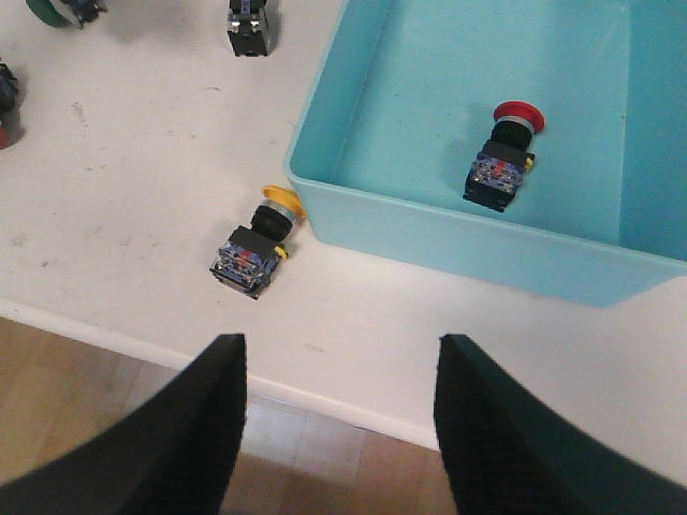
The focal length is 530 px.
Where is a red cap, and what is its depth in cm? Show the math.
Position in the image: (513, 107)
Opposite edges: (497, 106), (545, 122)
Apparent span = sqrt((545 - 497)^2 + (122 - 106)^2) = 51 px
Actual span: about 3.8 cm
Depth = focal length * actual span / apparent span = 530 * 3.8 / 51 = 39.5 cm
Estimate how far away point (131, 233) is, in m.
0.41
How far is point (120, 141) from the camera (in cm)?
44.6
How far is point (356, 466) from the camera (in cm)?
110.9
